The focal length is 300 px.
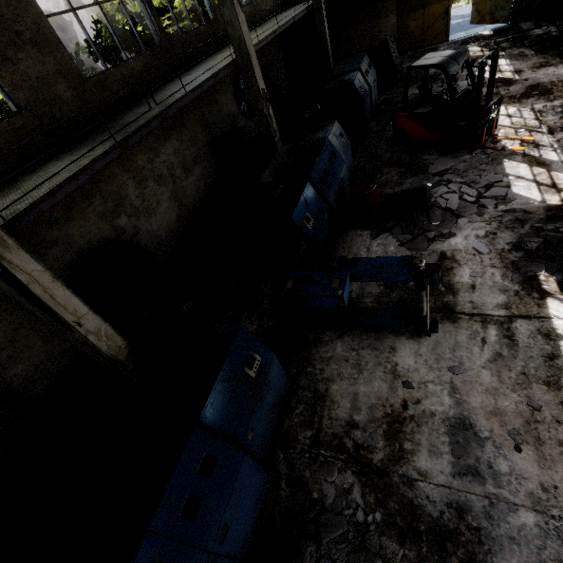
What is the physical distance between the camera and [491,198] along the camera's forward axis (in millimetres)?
7607

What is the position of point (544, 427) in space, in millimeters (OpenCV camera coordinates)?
(3533, 1969, 4181)

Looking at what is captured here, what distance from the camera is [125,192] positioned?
8.70 metres

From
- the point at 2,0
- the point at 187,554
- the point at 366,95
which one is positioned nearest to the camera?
the point at 187,554

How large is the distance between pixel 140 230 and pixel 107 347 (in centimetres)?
512

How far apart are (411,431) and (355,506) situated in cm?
132

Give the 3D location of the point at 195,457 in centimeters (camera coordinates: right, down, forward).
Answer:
(-102, 206, 352)

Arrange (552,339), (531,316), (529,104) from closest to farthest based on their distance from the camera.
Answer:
(552,339) < (531,316) < (529,104)

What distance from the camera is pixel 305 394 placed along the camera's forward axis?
5.45 m

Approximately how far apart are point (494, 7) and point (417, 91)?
909 cm

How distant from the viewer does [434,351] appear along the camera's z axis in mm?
5336

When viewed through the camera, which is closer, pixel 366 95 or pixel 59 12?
pixel 59 12

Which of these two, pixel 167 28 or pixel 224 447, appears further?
pixel 167 28

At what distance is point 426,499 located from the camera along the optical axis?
3.99 meters

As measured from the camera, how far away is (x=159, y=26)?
975 centimetres

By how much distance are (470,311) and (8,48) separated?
1056 centimetres

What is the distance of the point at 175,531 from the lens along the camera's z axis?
10.4ft

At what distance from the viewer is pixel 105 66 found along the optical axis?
8155 millimetres

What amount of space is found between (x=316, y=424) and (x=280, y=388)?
82 cm

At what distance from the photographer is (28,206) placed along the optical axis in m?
4.40

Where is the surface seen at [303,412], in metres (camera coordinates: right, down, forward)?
(0.37, 2.26, 5.24)

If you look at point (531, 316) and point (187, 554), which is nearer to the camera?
point (187, 554)

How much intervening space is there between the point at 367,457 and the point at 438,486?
92 cm
